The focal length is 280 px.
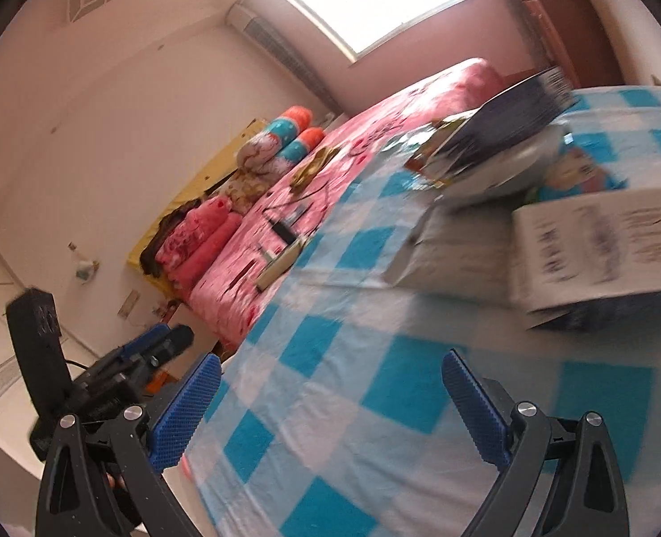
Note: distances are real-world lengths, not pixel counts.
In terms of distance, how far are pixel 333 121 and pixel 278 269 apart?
7.848 ft

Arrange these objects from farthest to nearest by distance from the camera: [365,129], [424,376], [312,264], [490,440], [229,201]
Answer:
[229,201] > [365,129] > [312,264] > [424,376] > [490,440]

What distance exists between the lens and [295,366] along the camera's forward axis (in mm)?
228

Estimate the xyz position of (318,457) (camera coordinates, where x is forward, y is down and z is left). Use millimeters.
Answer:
(150, 124, 8)

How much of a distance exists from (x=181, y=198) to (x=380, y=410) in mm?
2398

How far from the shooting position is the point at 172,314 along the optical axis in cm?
170.7

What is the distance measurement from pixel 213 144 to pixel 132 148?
0.79m

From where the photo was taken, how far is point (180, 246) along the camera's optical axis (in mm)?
1555

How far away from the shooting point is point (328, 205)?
80.2cm

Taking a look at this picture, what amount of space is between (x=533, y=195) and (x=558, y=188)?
0.056 ft

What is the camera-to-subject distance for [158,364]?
14.6 centimetres

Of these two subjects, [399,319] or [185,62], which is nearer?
[399,319]

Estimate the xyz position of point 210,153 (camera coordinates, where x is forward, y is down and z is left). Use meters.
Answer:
(2.244, -1.076, 1.121)

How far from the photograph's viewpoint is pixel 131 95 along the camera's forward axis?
173.6 centimetres

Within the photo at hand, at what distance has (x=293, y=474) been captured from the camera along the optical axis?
0.15 m

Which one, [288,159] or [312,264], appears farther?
[288,159]

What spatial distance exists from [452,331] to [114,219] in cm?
248.6

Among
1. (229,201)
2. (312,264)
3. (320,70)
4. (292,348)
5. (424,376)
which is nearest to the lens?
(424,376)

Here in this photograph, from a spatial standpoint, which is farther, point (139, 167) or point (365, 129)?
point (139, 167)

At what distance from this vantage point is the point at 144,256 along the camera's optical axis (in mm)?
1567

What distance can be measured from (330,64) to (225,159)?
1.54 metres

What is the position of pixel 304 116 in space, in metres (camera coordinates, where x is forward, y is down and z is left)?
(2.062, -1.281, 0.221)

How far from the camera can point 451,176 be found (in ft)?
0.55
